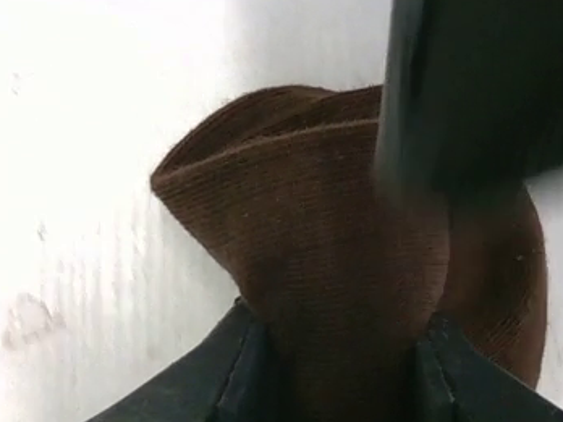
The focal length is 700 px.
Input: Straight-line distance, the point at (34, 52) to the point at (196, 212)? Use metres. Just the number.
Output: 0.065
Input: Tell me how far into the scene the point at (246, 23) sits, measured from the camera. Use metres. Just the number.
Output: 0.159
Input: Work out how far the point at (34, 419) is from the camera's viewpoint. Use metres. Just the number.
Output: 0.161
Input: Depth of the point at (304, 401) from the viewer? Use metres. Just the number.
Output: 0.116
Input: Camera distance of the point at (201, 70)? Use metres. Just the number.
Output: 0.159
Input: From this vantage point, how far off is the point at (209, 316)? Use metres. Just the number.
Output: 0.160
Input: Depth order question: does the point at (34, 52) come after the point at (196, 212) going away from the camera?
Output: yes
